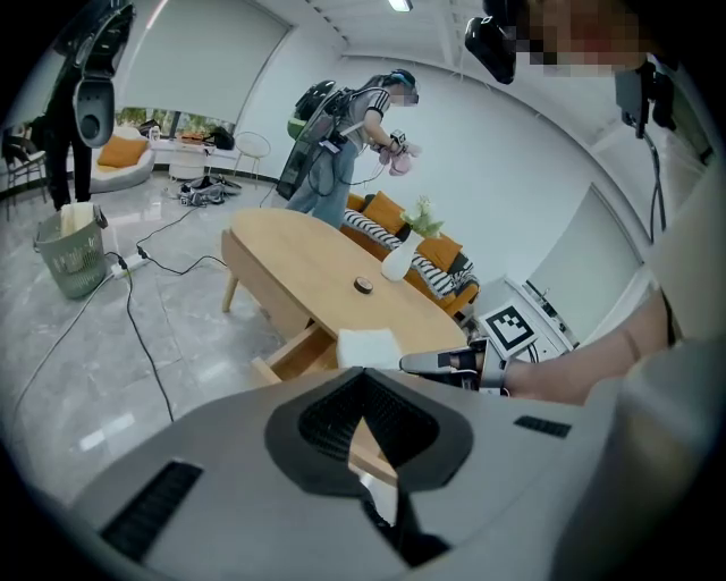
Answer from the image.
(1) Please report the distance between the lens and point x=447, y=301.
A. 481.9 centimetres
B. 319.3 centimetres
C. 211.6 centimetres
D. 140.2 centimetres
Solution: D. 140.2 centimetres
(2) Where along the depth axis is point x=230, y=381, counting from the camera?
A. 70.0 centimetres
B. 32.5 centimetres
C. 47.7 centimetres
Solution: C. 47.7 centimetres
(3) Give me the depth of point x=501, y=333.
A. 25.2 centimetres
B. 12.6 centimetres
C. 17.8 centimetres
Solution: C. 17.8 centimetres
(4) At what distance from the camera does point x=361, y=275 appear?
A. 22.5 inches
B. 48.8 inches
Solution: A. 22.5 inches
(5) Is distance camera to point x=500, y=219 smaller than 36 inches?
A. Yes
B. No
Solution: B. No
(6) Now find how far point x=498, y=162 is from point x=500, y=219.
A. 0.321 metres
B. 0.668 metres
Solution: B. 0.668 metres
